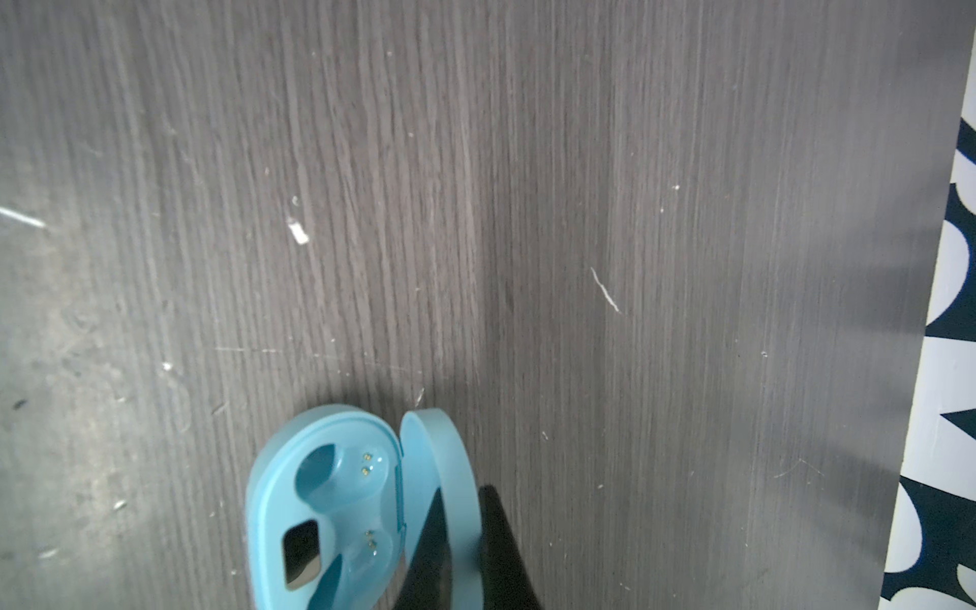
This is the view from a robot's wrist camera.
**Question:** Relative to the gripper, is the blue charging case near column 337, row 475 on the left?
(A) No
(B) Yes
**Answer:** B

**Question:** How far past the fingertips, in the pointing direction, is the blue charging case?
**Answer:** 6 mm

